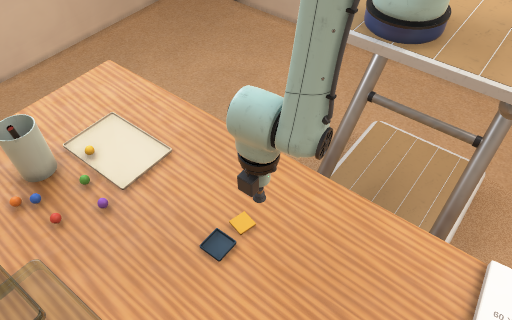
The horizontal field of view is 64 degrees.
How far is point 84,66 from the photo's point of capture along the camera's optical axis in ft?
8.092

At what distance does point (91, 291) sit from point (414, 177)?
1.339 m

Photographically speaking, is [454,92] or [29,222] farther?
[454,92]

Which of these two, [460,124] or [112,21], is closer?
[460,124]

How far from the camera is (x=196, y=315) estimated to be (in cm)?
70.5

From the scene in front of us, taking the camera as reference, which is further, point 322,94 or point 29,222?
point 29,222

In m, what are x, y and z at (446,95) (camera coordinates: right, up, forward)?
(1.037, 0.351, 2.245)

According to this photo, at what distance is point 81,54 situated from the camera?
2.552 metres

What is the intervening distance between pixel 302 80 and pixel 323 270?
394 mm

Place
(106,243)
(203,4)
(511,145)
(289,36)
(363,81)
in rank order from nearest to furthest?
(106,243)
(363,81)
(511,145)
(289,36)
(203,4)

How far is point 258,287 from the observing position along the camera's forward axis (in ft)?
2.421

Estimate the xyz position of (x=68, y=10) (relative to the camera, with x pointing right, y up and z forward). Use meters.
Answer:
(-1.134, 0.904, 2.495)

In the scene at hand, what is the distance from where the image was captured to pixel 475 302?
0.715 meters

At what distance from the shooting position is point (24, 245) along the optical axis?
801 millimetres

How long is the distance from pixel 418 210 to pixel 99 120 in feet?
3.871

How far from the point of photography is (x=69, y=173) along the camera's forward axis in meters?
0.924

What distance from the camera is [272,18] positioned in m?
2.817

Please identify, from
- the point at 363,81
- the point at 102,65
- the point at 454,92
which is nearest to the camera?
the point at 102,65

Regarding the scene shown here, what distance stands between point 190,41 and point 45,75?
88.3cm

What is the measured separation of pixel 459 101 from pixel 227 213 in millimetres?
1832

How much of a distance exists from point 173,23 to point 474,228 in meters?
2.184

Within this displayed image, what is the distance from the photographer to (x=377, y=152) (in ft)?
5.818

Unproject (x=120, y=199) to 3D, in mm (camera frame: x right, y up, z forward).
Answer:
(-287, -84, 873)
